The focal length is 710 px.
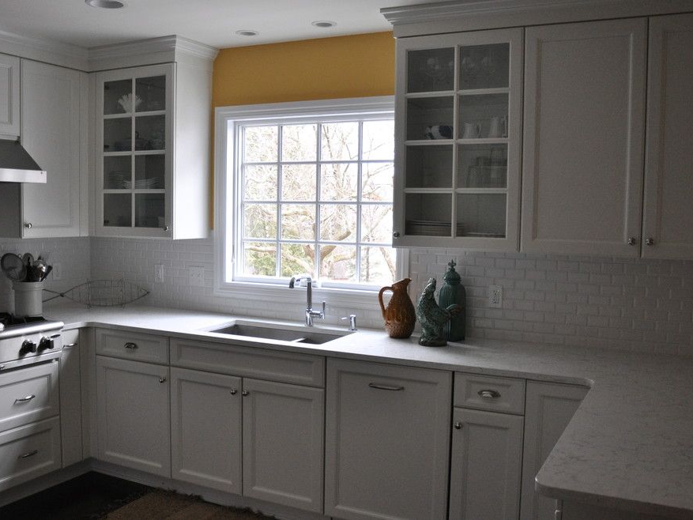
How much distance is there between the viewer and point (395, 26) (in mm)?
3339

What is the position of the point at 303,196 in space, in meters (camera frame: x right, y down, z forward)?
(-0.25, -0.37, 4.16)

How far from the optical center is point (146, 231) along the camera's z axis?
408 cm

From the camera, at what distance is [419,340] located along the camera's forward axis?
11.2 ft

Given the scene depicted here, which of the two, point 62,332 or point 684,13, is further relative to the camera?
point 62,332

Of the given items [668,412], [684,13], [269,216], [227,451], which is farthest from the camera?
[269,216]

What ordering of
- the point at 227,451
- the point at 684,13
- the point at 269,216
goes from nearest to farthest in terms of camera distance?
the point at 684,13 < the point at 227,451 < the point at 269,216

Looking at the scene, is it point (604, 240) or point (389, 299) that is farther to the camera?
point (389, 299)

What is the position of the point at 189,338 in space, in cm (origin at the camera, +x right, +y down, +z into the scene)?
(-79, 40, 358)

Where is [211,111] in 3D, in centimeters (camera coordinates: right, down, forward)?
(-80, -88, 423)

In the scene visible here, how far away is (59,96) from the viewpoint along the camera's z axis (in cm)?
409

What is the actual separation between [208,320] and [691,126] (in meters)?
2.58

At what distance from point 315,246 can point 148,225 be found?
970 millimetres

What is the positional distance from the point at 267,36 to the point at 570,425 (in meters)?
2.68

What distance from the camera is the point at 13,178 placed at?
11.9 feet

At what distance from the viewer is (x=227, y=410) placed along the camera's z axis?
11.5ft

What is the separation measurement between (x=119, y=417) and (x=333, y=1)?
7.92 feet

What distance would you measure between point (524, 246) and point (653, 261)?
2.01ft

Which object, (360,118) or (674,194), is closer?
(674,194)

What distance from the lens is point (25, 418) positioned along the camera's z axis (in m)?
3.57

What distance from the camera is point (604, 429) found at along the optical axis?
2046mm

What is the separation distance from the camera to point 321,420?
10.7 ft

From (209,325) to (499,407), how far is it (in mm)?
1670
